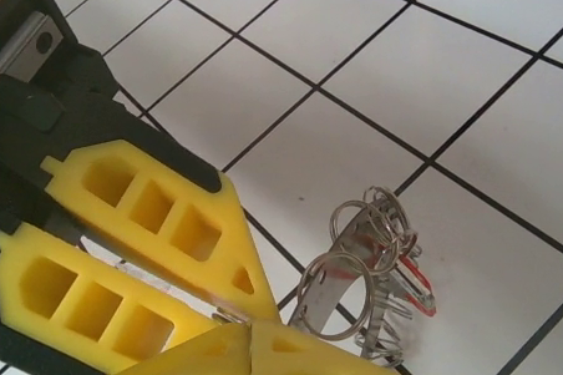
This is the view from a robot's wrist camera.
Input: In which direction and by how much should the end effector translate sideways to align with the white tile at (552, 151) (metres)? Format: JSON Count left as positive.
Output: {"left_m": -0.171}
